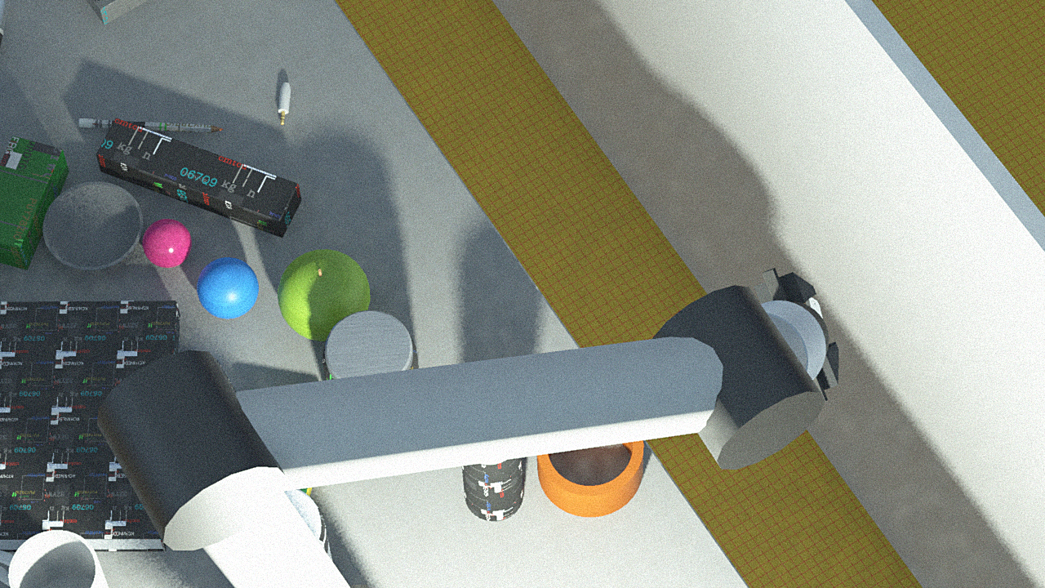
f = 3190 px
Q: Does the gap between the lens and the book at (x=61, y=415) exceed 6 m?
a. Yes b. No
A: b
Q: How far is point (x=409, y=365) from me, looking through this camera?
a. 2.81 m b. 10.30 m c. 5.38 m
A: a
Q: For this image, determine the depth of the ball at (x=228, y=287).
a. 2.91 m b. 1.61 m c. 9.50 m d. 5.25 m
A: a
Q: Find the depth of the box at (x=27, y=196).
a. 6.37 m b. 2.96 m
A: b
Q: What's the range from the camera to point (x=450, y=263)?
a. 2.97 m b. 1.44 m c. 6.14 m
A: a
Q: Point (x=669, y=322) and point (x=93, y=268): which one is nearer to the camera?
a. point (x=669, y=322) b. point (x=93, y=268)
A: a
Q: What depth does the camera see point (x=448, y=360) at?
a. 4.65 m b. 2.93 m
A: b
